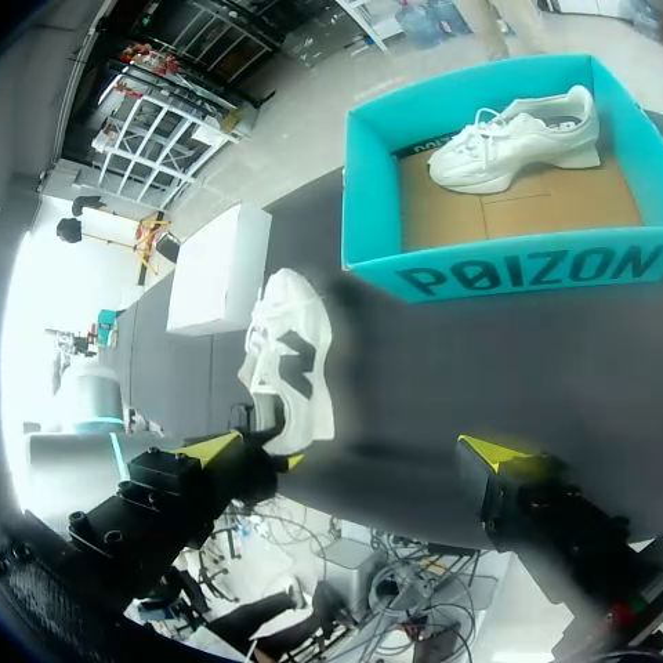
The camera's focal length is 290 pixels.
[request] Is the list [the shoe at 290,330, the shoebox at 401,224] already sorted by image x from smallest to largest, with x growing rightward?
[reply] yes
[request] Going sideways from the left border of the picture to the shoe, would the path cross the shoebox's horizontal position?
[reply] no
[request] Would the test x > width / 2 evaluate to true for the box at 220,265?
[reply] no
